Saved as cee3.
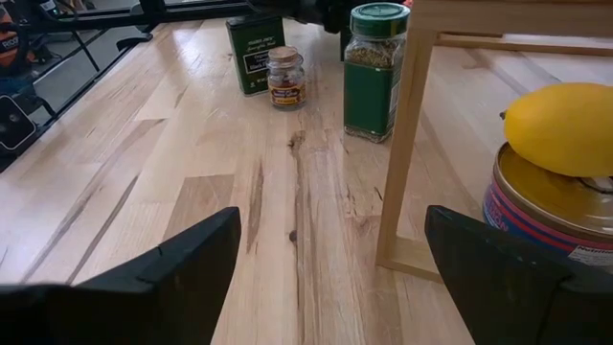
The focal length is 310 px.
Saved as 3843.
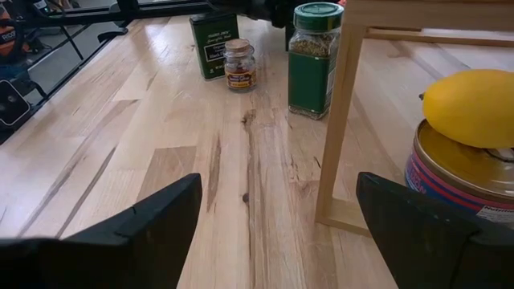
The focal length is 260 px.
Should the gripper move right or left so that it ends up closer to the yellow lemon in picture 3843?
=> right
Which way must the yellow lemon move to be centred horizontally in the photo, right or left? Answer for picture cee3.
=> left
